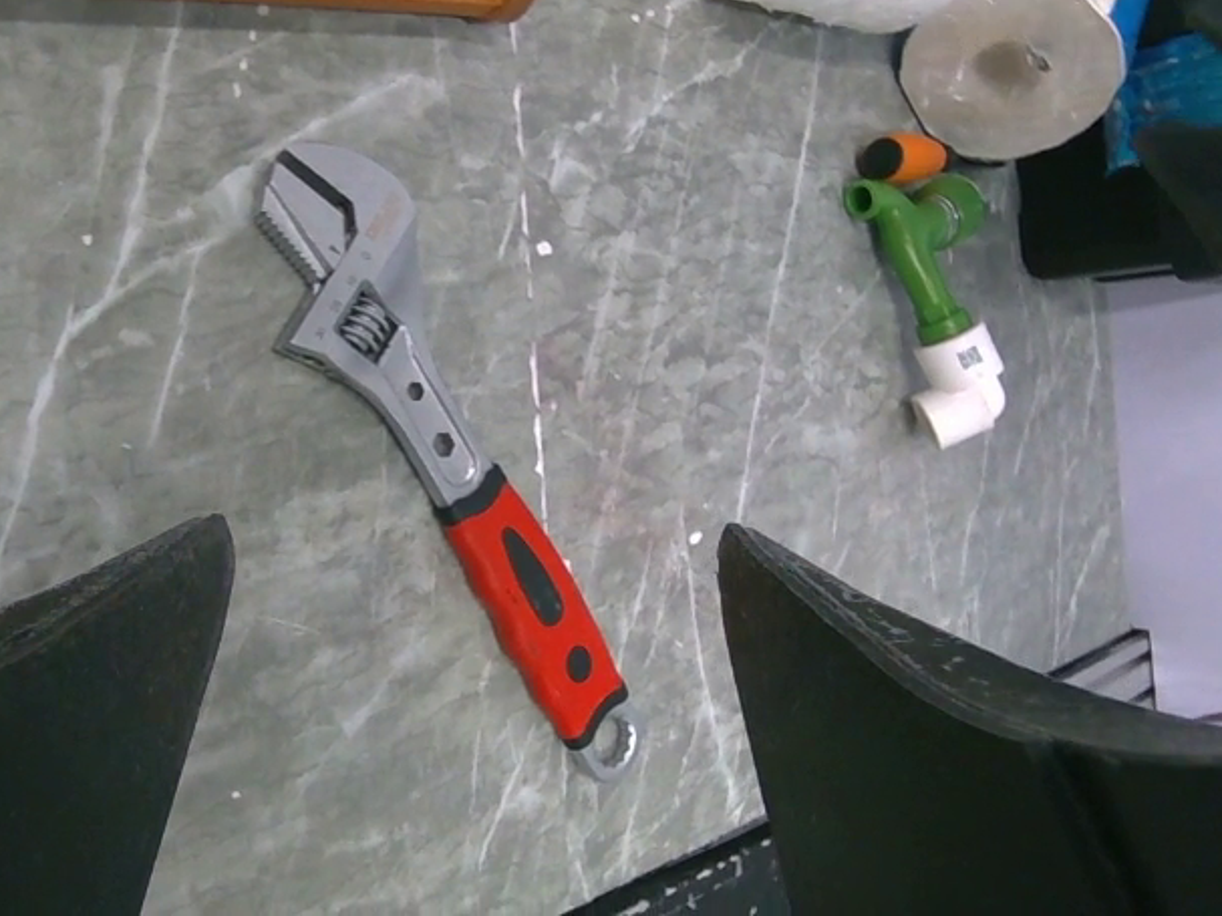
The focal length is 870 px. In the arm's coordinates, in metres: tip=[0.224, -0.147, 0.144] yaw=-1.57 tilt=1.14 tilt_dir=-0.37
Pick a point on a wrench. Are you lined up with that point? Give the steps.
Wrench: at (335, 220)
Going straight down, the gripper lands at: (201, 537)
Error right in the image ≈ 0.029 m
Error up in the image ≈ 0.098 m
Image right, in the arm's axes = (cos(yaw), sin(yaw)) = (cos(-1.57), sin(-1.57)) = (0.001, -1.000)
Image up, in the arm's axes = (-sin(yaw), cos(yaw)) = (1.000, 0.001)
Move = error right × image right + error up × image up = 0.029 × (0.001, -1.000) + 0.098 × (1.000, 0.001) = (0.098, -0.029) m
New position = tip + move = (0.224, -0.147) + (0.098, -0.029) = (0.322, -0.176) m
Length of the move = √(0.098² + (-0.029)²) = 0.102 m
Lined up (within 0.02 m)? 0.102 ≥ 0.02, so no
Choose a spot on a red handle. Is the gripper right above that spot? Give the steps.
Red handle: at (512, 562)
Going straight down, the gripper lands at: (201, 537)
Error right in the image ≈ 0.103 m
Error up in the image ≈ -0.007 m
Image right, in the arm's axes = (cos(yaw), sin(yaw)) = (cos(-1.57), sin(-1.57)) = (0.001, -1.000)
Image up, in the arm's axes = (-sin(yaw), cos(yaw)) = (1.000, 0.001)
Move = error right × image right + error up × image up = 0.103 × (0.001, -1.000) + (-0.007) × (1.000, 0.001) = (-0.007, -0.103) m
New position = tip + move = (0.224, -0.147) + (-0.007, -0.103) = (0.217, -0.250) m
Length of the move = √((-0.007)² + (-0.103)²) = 0.103 m
Lined up (within 0.02 m)? 0.103 ≥ 0.02, so no
